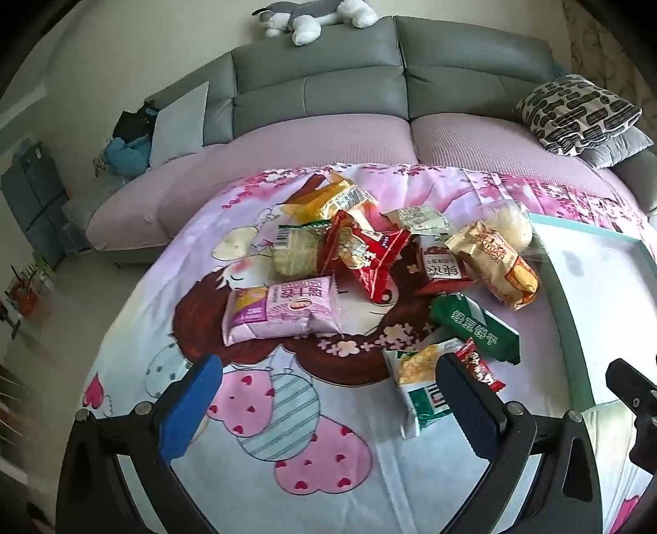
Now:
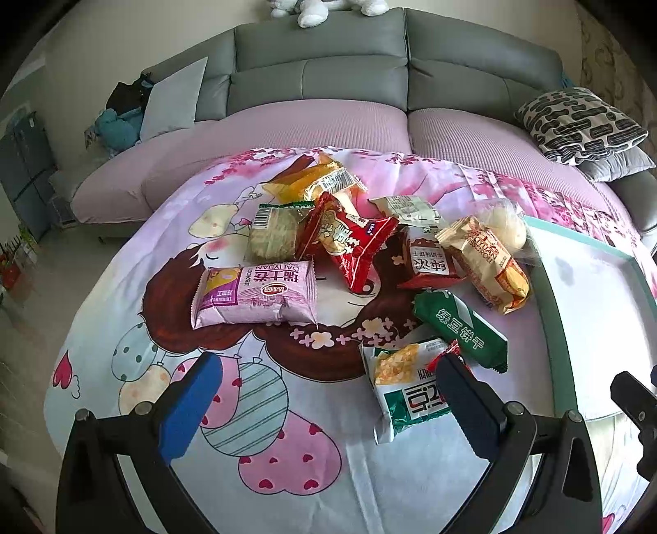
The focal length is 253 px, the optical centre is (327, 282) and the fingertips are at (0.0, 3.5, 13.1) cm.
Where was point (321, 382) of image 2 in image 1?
[349, 386]
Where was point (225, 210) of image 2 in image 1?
[245, 232]
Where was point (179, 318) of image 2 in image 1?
[210, 337]
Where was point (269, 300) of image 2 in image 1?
[296, 315]
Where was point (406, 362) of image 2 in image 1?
[427, 361]
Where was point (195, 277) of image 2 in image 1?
[222, 298]
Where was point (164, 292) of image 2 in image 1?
[193, 313]
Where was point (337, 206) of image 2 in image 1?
[352, 223]
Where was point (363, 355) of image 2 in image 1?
[386, 359]
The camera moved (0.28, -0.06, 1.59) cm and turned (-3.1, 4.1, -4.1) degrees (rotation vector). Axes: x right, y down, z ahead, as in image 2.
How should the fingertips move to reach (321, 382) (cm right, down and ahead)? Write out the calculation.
In image 1: (349, 386)
Lens distortion: too large to triangulate
Depth by eye ≈ 16.7 cm
Right of the camera ≈ -0.4 cm
Down from the camera ≈ 6.9 cm
From the fingertips = (right, down, depth) - fingertips = (-0.4, 6.9, 16.7) - (0.0, 3.5, 13.1) = (-0.4, 3.4, 3.6) cm
Between the fingers? no
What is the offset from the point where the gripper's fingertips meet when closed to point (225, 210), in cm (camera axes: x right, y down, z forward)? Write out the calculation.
In image 1: (245, 232)
Lens distortion: small
With the camera's turn undone = (245, 232) rotated by (3.1, -4.1, 4.1) degrees = (228, 209)
Disparity in x = 228 - 225 = 3 px, too small to triangulate
Depth by eye ≈ 29.1 cm
Right of the camera ≈ -12.9 cm
Down from the camera ≈ -9.1 cm
From the fingertips = (right, down, depth) - fingertips = (-12.9, -9.1, 29.1) - (0.0, 3.5, 13.1) = (-12.9, -12.6, 16.0) cm
Between the fingers? no
